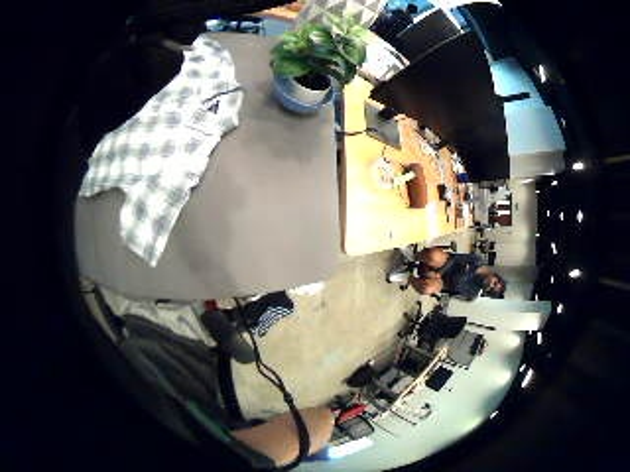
How far from the camera would you say point (329, 172) is? Answer in centimeters. Roughly is fine. Don't use digits.
Thirty-seven centimetres
I need the actual distance from point (315, 93) to point (207, 195), not the on-screen one. Answer in centimeters. Roughly is fine. Don't use digits.
Twenty-nine centimetres
Point (251, 164) — depth? Answer in centimeters. Roughly is fine. Don't use digits.
Twenty-eight centimetres
depth of point (398, 288)
Answer in centimeters. Roughly is fine. Don't use digits.
Two hundred thirteen centimetres
distance from camera to point (315, 93)? Answer in centimeters. Roughly is fine. Don't use digits.
Twenty-five centimetres
Tell me how far into the scene point (262, 248) sits, measured from the camera. Answer in centimeters. Roughly is fine. Don't use digits.
Twenty-nine centimetres
Now find how far point (398, 288) is from point (251, 164). Answer in centimeters. Roughly is fine. Don't use digits.
Two hundred sixty-seven centimetres
How far from the camera would you say point (207, 195) is? Answer in centimeters. Roughly is fine. Don't use digits.
Twenty-five centimetres
